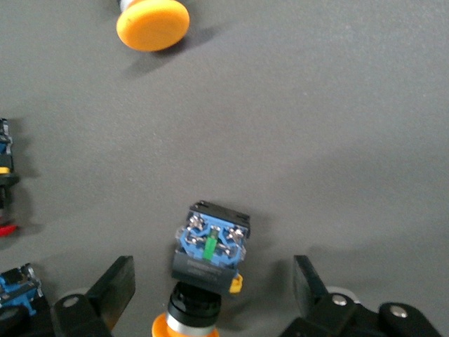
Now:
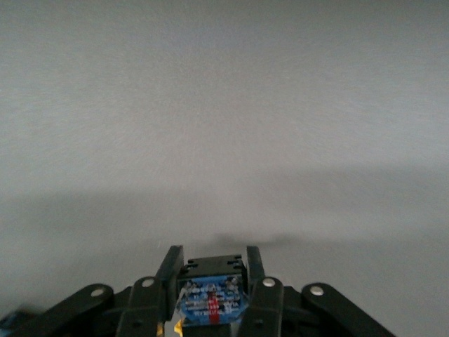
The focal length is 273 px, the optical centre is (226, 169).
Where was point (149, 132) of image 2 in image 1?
out of view
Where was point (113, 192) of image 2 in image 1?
out of view
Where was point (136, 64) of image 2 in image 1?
out of view
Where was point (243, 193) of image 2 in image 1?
out of view
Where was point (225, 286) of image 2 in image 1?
moved
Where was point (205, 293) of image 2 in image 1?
moved
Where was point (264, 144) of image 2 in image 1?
out of view
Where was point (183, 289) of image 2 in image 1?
moved
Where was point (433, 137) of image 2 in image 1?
out of view
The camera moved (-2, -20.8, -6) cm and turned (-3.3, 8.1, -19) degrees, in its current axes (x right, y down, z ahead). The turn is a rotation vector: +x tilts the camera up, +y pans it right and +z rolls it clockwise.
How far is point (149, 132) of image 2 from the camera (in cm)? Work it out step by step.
Same point in image 1: out of view, so can't triangulate
Estimated depth ≈ 20.0 cm
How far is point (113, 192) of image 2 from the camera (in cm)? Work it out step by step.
Same point in image 1: out of view, so can't triangulate
Estimated depth ≈ 20.4 cm
